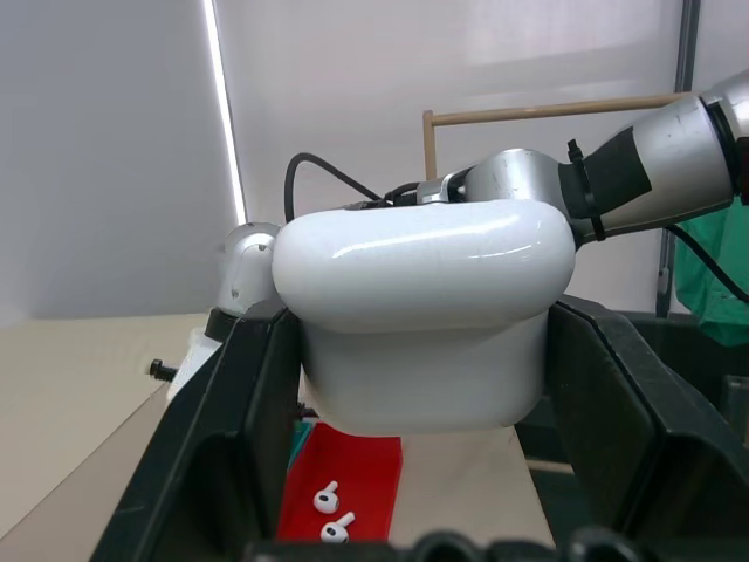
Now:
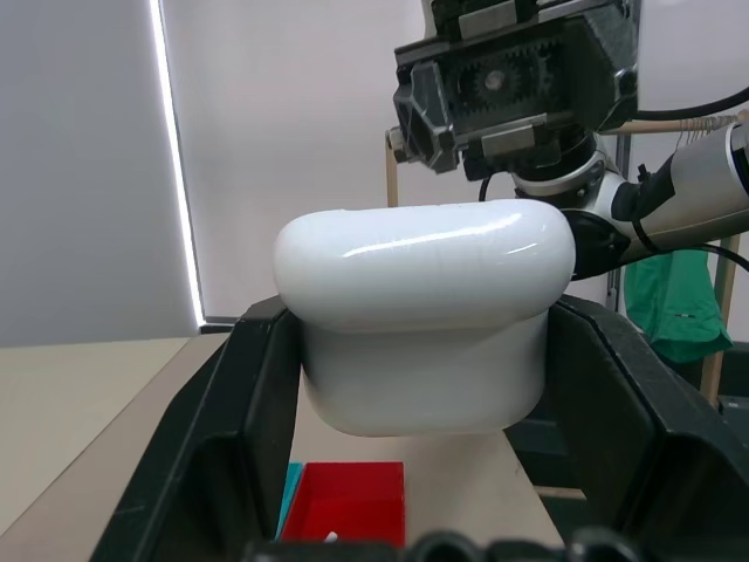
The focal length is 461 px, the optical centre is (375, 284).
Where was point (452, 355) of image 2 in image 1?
moved
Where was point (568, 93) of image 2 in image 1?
moved
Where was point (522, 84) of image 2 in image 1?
moved
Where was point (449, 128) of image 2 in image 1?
moved
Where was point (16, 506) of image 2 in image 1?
[87, 446]
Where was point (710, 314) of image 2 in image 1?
out of view
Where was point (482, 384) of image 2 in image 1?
moved
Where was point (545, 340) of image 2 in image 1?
on the gripper
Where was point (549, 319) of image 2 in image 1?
on the gripper
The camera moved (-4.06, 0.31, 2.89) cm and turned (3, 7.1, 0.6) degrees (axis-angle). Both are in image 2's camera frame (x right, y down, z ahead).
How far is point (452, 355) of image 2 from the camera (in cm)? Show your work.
In image 1: it moved, so can't triangulate
Depth by eye ≈ 8.9 cm
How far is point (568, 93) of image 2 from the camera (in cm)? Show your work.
In image 1: it moved, so can't triangulate
Depth by eye ≈ 14.2 cm
